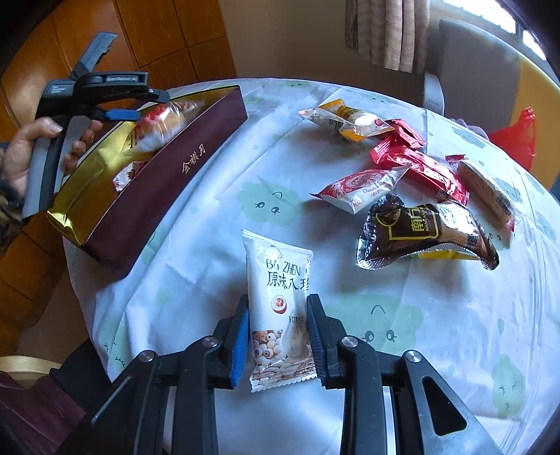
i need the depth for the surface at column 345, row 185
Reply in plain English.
The depth is 158 millimeters.
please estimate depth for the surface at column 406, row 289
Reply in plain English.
It's roughly 125 millimeters from the lens.
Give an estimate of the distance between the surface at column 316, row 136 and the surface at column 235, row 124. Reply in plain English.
Straight line: 108 millimeters.
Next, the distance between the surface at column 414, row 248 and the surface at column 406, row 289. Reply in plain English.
I get 29 millimeters.
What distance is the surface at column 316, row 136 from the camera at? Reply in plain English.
About 230 millimeters from the camera.
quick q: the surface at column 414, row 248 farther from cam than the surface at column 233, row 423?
Yes.
